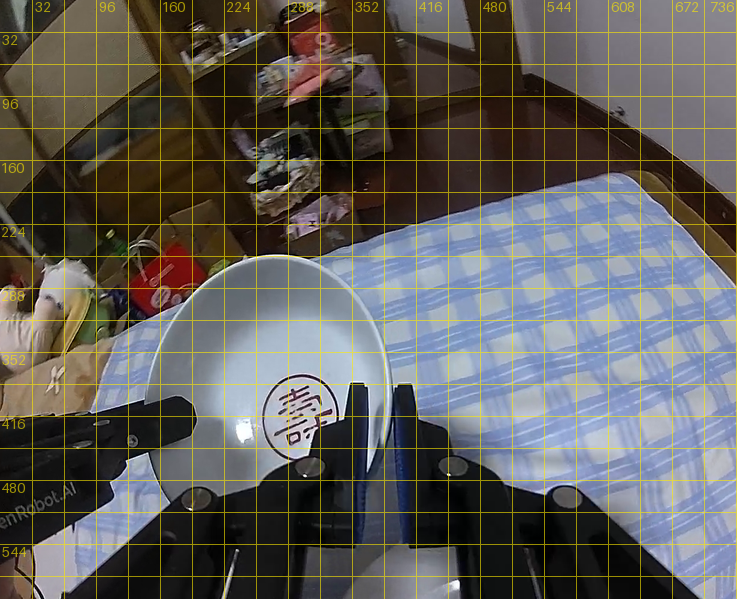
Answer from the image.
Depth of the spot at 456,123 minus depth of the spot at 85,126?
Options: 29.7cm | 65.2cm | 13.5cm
65.2cm
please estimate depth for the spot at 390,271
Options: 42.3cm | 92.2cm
42.3cm
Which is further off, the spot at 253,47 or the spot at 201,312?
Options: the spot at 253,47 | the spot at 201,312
the spot at 253,47
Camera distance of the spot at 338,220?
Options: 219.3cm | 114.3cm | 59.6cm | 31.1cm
114.3cm
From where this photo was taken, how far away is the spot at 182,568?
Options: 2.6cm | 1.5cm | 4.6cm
4.6cm
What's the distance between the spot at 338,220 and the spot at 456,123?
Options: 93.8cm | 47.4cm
93.8cm
